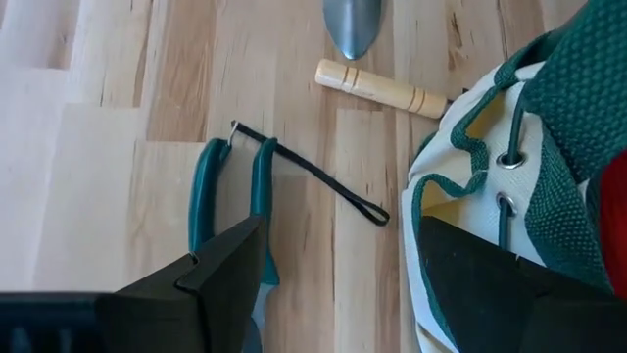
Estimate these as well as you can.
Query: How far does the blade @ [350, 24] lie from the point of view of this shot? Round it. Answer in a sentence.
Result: The depth is 24 cm.
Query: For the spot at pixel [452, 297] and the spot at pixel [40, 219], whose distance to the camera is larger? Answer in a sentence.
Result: The spot at pixel [40, 219], it's more distant.
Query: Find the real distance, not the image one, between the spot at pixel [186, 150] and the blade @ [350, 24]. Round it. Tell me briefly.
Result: Best guess: 15 cm.
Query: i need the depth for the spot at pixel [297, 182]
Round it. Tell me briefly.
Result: Depth: 22 cm.
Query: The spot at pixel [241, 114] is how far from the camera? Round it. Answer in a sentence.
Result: That's 22 cm.
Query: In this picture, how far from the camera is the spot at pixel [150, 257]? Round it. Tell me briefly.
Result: About 19 cm from the camera.
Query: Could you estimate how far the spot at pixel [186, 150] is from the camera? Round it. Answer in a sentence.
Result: I'd estimate 21 cm.
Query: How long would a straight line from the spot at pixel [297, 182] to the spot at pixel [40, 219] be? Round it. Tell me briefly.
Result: Estimated: 16 cm.
